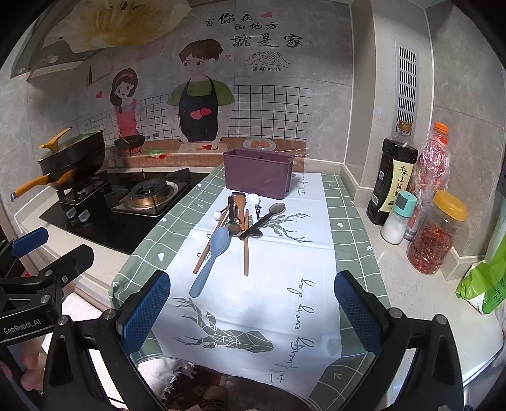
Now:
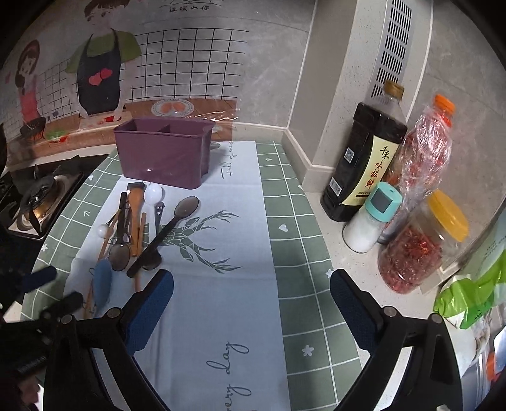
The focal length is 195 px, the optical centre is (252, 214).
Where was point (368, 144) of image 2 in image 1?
[390, 166]
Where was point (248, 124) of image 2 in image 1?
[315, 160]
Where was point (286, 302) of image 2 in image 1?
[340, 262]
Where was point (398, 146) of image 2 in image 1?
[413, 165]
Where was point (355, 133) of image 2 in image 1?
[383, 160]
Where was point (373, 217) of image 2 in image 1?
[398, 214]
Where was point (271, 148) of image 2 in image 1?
[332, 177]
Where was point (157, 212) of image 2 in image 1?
[256, 210]
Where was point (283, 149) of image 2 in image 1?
[341, 178]
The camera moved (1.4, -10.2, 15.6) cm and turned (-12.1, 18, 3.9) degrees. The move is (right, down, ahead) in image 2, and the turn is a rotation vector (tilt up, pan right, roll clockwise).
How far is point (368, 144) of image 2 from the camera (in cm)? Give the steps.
Match in image 1: (390, 166)
Lens distortion: too large to triangulate
Estimated depth ≈ 23.4 cm
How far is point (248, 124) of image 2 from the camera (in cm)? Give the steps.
Match in image 1: (315, 160)
Lens distortion: too large to triangulate
Estimated depth ≈ 47.7 cm
